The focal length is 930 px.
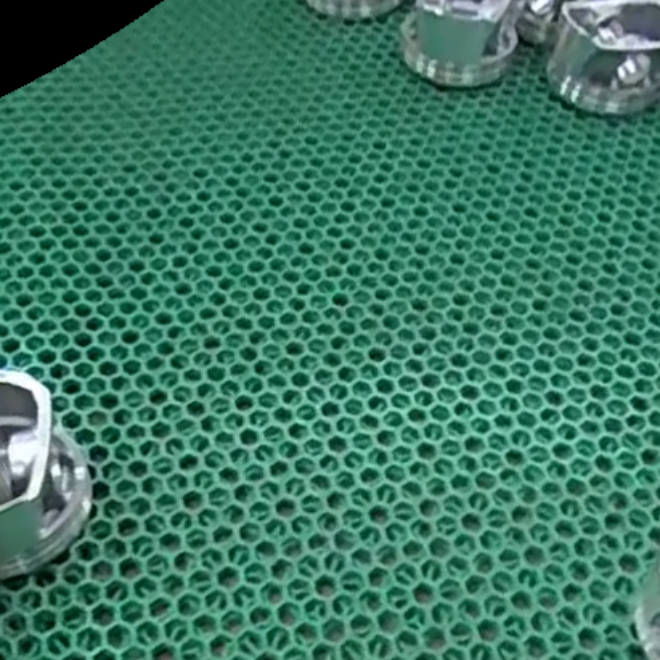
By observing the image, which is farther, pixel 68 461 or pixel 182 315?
pixel 182 315

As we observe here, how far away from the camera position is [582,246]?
0.532 meters

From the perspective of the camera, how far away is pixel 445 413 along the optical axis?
45.4 centimetres

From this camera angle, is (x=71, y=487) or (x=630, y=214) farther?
(x=630, y=214)

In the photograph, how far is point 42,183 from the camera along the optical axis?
556mm

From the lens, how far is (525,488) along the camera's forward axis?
1.396 ft

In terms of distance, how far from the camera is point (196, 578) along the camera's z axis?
39.3 cm

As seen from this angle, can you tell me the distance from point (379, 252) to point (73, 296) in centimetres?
16.9

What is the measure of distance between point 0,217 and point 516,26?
365 millimetres

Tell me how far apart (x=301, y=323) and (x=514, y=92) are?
0.798ft

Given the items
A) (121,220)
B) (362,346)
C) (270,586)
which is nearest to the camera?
(270,586)

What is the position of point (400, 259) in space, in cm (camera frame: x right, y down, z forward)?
(4.0, -3.9, 52.5)

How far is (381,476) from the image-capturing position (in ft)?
1.408

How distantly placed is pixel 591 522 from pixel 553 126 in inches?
11.27

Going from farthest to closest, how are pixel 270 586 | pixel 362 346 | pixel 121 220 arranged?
pixel 121 220 → pixel 362 346 → pixel 270 586

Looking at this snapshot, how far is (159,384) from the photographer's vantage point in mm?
464

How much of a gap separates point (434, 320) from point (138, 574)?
0.667 feet

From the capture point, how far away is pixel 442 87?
626mm

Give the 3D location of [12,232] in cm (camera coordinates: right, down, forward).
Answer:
(-17.7, -5.3, 53.0)

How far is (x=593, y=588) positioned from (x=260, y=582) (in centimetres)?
14.6

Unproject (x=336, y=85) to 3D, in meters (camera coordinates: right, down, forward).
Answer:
(0.005, -0.158, 0.627)

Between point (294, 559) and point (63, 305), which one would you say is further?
point (63, 305)

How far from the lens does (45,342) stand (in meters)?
0.476
